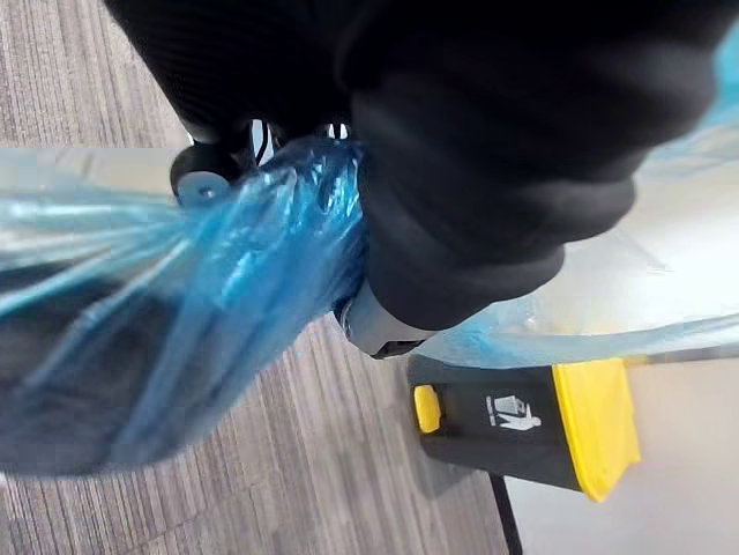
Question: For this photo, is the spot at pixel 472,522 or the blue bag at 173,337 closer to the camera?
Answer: Going with the blue bag at 173,337.

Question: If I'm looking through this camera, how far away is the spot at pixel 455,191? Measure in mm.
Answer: 60 mm.

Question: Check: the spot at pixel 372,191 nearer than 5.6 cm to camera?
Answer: no

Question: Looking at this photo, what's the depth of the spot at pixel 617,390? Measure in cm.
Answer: Depth: 77.5 cm.

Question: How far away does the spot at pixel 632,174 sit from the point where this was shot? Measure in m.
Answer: About 0.061 m.

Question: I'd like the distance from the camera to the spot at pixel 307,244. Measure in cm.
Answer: Maybe 10.5 cm.

